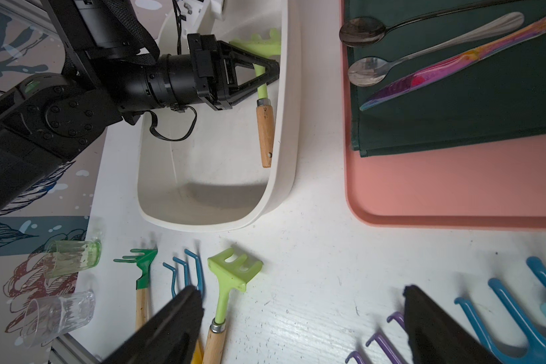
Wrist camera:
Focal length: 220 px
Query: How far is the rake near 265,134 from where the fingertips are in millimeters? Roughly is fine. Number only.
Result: 230
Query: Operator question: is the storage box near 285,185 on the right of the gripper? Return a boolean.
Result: False
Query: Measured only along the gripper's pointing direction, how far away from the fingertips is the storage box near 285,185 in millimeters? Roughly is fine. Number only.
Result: 169
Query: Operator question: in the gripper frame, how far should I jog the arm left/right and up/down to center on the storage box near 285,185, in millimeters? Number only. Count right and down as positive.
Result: -18, 48
